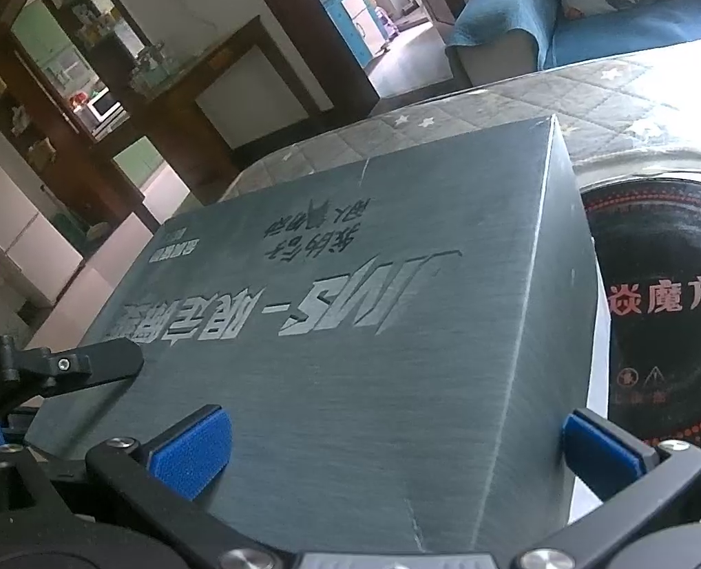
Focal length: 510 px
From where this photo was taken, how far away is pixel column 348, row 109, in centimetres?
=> About 254.8 centimetres
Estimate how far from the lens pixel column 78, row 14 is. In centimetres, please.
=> About 266.8 centimetres
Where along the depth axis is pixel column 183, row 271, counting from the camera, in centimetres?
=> About 22.3 centimetres
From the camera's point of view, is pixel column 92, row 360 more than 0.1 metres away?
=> Yes
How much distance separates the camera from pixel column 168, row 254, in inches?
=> About 9.6 inches
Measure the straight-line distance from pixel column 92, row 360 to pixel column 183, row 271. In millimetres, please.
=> About 58 millimetres
